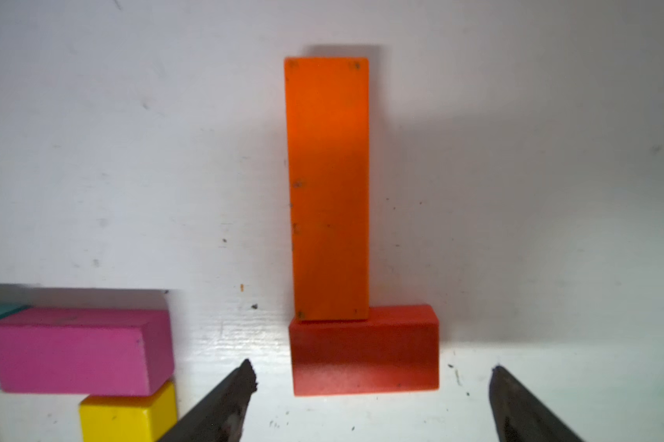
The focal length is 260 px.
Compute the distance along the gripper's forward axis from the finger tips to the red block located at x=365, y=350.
0.013 meters from the fingertips.

